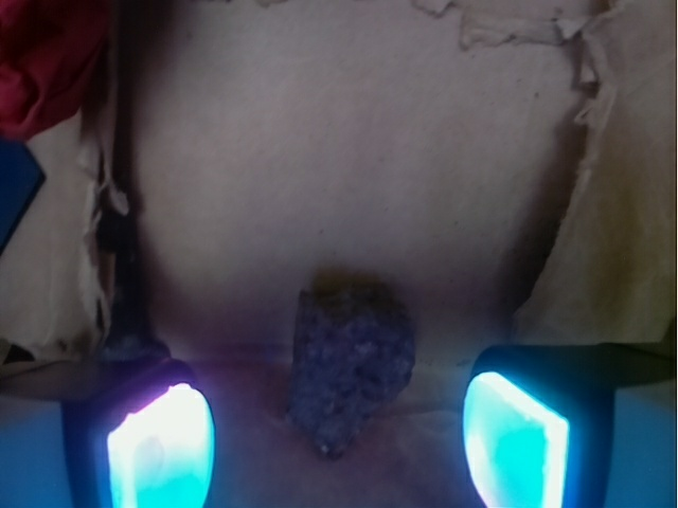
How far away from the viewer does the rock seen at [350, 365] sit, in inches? approximately 3.2in
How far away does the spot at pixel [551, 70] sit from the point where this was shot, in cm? approximately 7.5cm
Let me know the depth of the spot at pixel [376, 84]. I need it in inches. approximately 3.1in
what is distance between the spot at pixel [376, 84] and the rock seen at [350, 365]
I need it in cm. approximately 6.5cm
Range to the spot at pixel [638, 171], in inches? approximately 3.1in
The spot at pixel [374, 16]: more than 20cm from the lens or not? no
